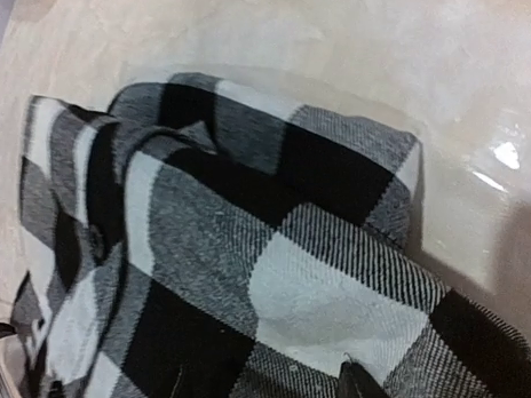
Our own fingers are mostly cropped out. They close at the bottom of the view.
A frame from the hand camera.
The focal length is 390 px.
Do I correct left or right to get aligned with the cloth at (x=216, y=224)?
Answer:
left
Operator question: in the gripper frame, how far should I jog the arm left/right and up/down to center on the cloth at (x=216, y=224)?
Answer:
Left 0.5in, then up 1.5in
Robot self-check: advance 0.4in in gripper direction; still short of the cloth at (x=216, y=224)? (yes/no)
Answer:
Yes
